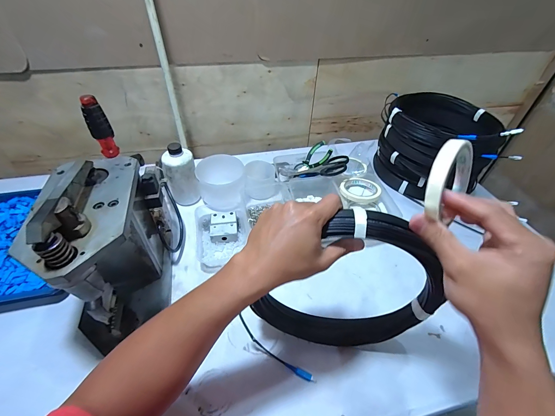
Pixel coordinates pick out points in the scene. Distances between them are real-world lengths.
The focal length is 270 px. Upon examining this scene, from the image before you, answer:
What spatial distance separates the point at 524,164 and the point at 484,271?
135.6 cm

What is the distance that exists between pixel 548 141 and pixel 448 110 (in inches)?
28.26

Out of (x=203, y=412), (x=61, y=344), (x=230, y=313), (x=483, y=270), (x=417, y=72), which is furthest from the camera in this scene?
(x=417, y=72)

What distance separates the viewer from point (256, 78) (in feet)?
2.74

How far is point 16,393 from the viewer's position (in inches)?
16.42

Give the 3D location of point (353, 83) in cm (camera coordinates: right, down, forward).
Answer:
(27.3, -45.2, 96.0)

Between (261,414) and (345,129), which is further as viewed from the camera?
(345,129)

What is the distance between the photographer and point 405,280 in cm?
56.3

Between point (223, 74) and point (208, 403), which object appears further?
point (223, 74)

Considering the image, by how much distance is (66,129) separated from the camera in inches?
31.17

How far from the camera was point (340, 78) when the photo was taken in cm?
93.3

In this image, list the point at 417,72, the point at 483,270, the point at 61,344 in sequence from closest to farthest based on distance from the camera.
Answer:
the point at 483,270 < the point at 61,344 < the point at 417,72

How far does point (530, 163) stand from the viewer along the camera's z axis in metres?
1.16

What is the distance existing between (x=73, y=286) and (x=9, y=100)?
0.71 m

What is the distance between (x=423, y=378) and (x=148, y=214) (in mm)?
569

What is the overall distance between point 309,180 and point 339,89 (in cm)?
45.3

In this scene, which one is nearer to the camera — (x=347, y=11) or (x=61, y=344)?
(x=61, y=344)

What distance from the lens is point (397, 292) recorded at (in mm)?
544

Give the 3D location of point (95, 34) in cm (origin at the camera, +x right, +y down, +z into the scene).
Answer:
(-53.6, -51.2, 78.5)

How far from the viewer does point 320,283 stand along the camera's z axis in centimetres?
55.8

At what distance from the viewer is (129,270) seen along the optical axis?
0.51 metres

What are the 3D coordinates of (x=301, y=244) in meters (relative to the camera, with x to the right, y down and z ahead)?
(0.026, 0.040, 0.290)

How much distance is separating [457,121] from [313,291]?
0.64 meters
